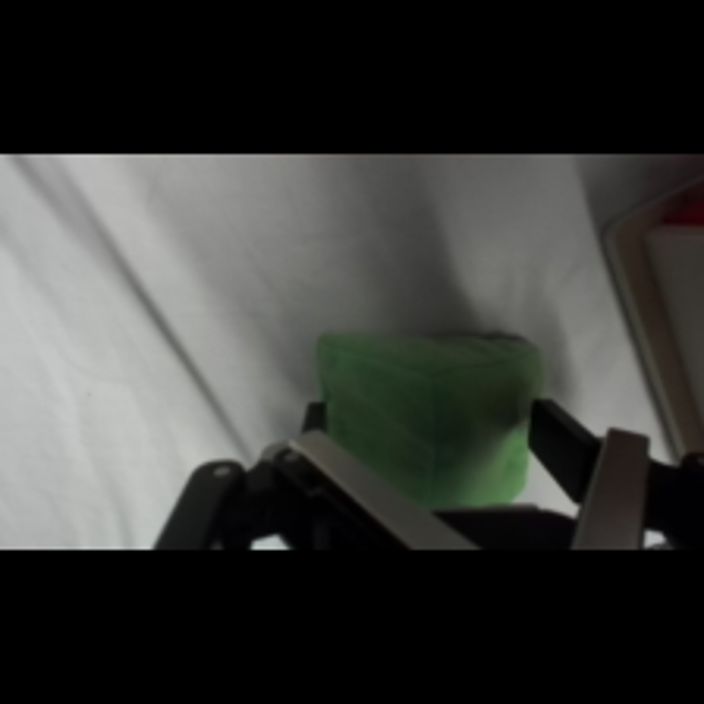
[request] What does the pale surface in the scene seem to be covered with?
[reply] It seems to be covered with wrinkled white fabric.
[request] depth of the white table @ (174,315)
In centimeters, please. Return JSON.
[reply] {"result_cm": 17.2}
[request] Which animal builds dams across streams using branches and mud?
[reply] The beaver
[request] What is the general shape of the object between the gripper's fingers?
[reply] Roughly a block
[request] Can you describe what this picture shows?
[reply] A robotic gripper has its fingers on either side of a green, block-like object on a pale cloth-like surface, with part of a tray or container at the right edge.
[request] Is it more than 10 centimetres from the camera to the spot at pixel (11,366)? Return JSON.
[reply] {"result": true}
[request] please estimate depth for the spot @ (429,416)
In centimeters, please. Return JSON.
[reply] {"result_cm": 13.5}
